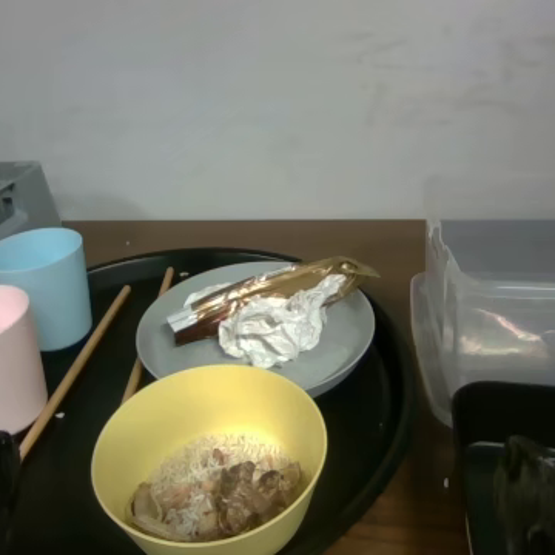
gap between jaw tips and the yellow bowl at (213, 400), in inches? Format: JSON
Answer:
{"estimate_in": 8.6}
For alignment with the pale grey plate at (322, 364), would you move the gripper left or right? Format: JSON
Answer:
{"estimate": "right"}
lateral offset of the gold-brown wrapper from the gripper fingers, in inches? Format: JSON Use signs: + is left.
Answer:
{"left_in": 1.9}
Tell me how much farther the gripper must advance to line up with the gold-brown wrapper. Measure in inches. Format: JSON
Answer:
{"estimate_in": 10.7}
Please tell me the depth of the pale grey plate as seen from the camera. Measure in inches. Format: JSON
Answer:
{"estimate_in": 14.7}
